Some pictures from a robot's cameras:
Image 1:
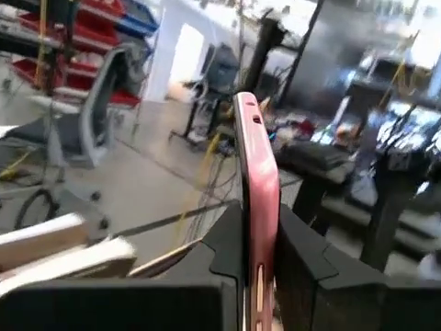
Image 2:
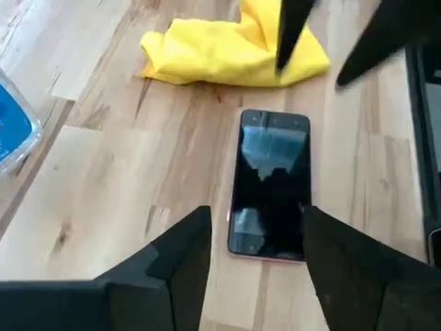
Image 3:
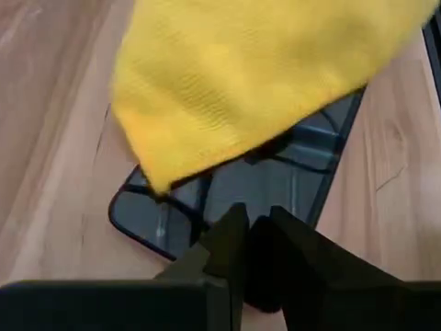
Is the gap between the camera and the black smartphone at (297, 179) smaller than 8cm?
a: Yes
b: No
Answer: b
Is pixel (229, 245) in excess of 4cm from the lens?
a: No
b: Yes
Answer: b
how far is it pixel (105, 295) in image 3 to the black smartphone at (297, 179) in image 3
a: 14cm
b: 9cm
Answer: b
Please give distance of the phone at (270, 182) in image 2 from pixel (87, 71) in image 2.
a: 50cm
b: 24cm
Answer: b
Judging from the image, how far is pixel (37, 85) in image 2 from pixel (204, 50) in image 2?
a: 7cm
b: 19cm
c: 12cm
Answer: b
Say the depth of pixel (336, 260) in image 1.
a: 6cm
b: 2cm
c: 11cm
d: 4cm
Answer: a
